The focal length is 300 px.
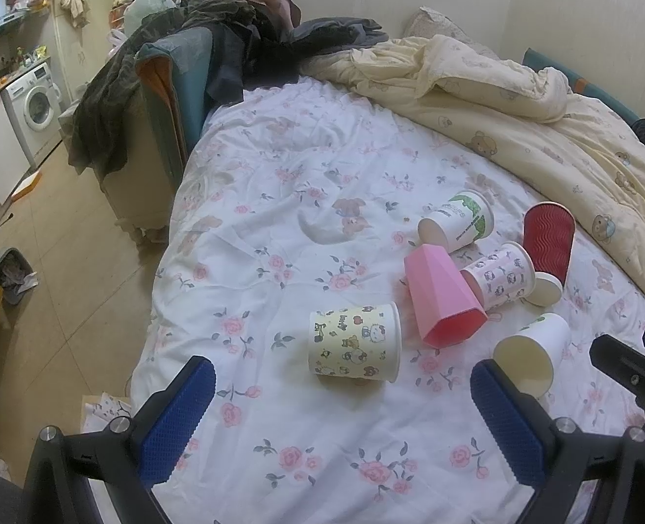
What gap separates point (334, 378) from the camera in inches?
9.95

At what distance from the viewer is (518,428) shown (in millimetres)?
62

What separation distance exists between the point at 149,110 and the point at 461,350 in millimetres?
589

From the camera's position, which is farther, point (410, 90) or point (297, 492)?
point (410, 90)

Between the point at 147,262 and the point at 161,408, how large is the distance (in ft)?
3.40

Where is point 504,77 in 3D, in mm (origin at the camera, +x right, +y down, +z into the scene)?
(366, -391, 455)

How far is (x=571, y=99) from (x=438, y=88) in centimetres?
56.3

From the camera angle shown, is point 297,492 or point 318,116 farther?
point 318,116

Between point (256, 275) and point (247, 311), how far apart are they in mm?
44

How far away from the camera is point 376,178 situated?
0.45 meters

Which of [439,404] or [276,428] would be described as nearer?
[276,428]

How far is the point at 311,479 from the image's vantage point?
0.18 metres

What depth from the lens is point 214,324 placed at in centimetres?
26.0

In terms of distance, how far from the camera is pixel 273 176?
0.44 meters

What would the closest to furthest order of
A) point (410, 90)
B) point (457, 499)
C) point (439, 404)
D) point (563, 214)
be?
point (457, 499) → point (439, 404) → point (563, 214) → point (410, 90)

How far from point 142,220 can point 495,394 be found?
1056 mm

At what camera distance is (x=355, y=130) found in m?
0.55

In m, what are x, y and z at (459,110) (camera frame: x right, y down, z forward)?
(0.277, -0.317, 0.520)

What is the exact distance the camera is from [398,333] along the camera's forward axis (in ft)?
0.72

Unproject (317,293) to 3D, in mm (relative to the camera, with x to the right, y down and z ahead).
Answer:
(-5, 33, 314)

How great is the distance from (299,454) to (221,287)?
173 millimetres

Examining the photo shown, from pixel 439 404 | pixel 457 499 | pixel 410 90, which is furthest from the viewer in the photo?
pixel 410 90

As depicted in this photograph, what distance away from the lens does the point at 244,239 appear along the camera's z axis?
0.33 m
